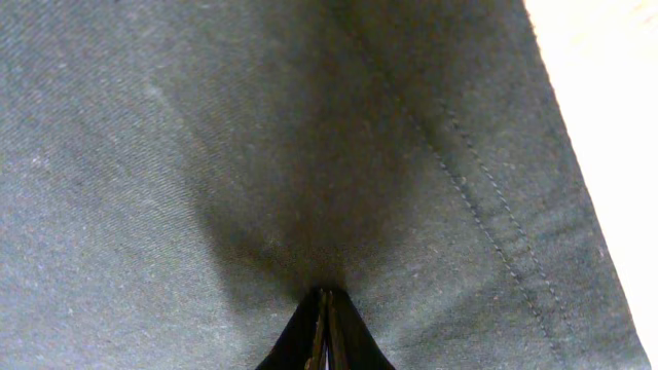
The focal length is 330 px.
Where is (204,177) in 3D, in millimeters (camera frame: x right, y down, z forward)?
(-27, -1, 75)

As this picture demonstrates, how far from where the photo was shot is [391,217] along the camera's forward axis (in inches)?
3.13

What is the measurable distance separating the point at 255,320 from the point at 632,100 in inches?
4.08

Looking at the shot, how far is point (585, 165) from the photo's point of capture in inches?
2.77

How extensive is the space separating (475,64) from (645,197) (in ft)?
0.170

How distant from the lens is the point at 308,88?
2.52 inches

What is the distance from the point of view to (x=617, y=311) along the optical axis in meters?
0.091

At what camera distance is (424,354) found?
0.105m

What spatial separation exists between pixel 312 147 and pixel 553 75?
4.8cm

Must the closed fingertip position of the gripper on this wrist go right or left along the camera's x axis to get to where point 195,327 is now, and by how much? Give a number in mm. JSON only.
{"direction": "left", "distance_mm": 39}

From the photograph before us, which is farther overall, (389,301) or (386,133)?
(389,301)

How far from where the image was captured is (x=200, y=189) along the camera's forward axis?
0.077 m

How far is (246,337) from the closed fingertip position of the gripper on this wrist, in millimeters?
29

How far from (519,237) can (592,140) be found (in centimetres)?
2.7

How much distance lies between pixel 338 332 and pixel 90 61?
0.071 meters

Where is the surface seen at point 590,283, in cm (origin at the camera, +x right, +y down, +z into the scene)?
(7.0, 2.6, 8.7)

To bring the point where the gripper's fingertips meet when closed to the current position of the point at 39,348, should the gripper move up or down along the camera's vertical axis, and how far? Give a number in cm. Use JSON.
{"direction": "down", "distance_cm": 1.8}

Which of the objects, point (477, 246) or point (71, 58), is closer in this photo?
point (71, 58)

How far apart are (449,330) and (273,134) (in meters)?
0.078

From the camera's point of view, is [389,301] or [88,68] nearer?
[88,68]

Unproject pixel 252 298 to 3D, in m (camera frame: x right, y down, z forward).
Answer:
(-0.021, 0.033, 0.095)

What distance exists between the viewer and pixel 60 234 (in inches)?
3.31

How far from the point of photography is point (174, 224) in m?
0.082

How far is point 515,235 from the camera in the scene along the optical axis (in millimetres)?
81

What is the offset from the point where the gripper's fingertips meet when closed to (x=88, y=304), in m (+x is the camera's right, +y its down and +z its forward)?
(-0.070, 0.001, 0.002)
